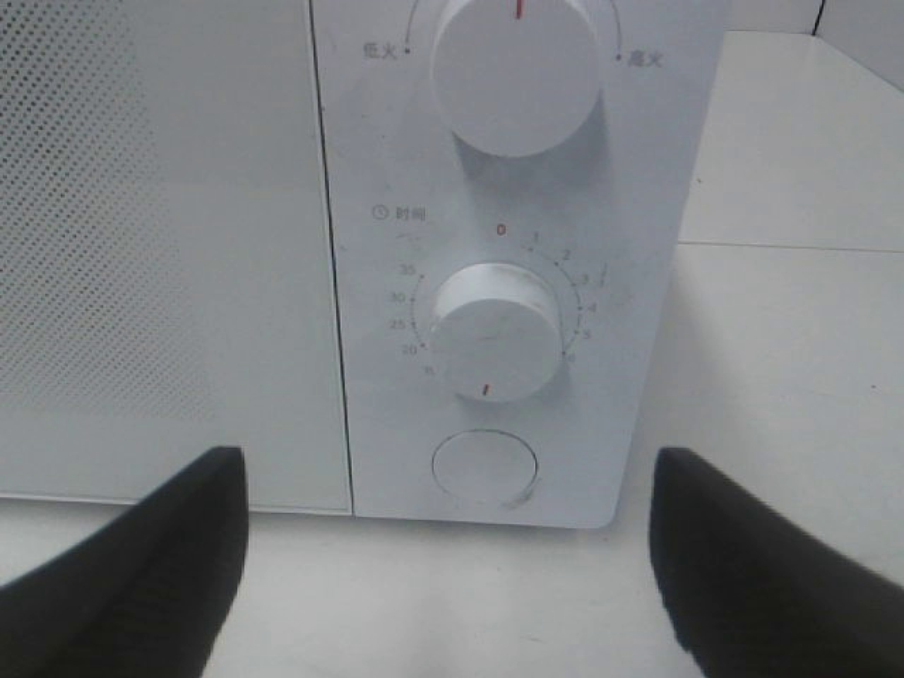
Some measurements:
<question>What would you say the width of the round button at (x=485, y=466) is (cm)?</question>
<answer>About 3.5 cm.</answer>
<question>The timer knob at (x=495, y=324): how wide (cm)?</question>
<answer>Around 3.4 cm across.</answer>
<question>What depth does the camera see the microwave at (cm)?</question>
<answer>19.3 cm from the camera.</answer>
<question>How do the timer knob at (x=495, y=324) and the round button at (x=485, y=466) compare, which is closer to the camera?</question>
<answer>The timer knob is the nearer one.</answer>
